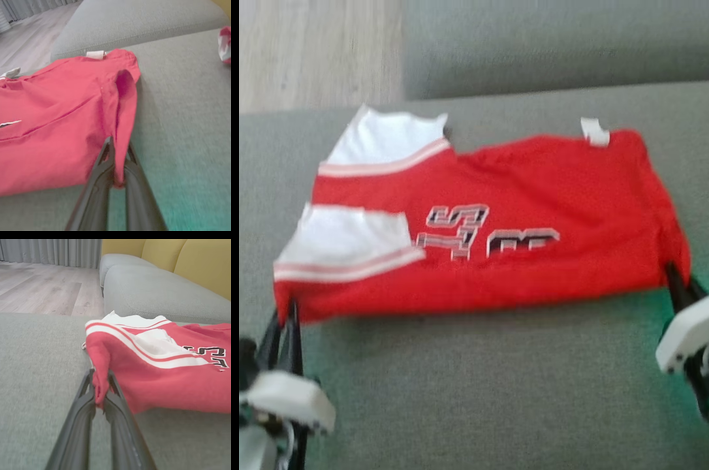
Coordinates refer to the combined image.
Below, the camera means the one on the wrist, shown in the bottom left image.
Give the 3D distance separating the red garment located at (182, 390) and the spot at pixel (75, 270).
3.28 metres
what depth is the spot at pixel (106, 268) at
1.59 metres
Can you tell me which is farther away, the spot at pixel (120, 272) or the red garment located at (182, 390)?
The spot at pixel (120, 272)
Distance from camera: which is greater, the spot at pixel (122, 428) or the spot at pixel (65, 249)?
The spot at pixel (65, 249)
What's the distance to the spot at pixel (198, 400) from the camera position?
0.14 metres
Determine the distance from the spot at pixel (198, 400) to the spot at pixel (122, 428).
0.10 metres
